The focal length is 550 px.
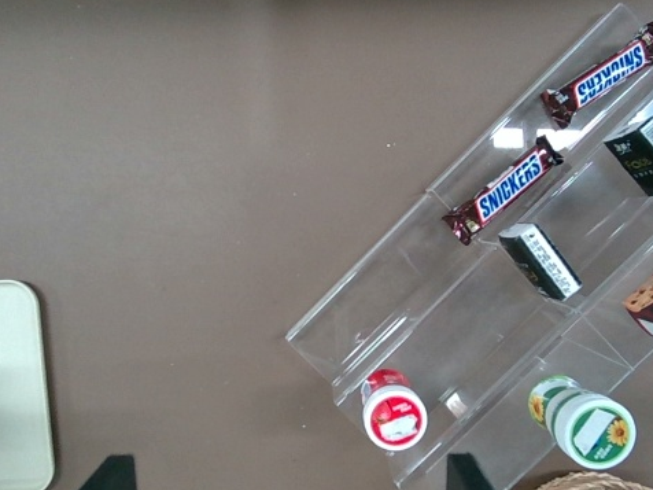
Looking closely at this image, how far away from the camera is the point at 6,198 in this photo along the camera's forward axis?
60.0 centimetres

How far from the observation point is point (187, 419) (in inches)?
23.99

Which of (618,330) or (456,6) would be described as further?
(456,6)

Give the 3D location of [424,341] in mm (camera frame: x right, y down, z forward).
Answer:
(110, 108, 603)

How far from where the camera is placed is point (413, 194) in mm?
609

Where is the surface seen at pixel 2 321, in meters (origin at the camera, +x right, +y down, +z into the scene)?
(-0.356, 0.085, 0.599)

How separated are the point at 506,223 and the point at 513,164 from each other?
0.07 m

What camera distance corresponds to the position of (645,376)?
608 mm

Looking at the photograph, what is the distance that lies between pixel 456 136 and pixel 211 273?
1.020 ft

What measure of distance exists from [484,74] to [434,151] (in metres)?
0.10

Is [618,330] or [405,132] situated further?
[405,132]

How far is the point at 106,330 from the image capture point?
60.5 cm

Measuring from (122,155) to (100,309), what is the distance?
0.562 feet

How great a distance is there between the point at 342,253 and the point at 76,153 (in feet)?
1.01

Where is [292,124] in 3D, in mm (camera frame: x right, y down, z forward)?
(-37, -132, 604)

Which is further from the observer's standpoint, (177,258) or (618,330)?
(177,258)

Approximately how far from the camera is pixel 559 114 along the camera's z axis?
56.1 cm

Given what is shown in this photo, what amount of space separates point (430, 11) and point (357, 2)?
0.261 ft

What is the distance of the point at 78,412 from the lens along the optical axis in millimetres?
607

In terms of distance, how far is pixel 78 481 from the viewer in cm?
64.8

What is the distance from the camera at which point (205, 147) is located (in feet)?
1.98
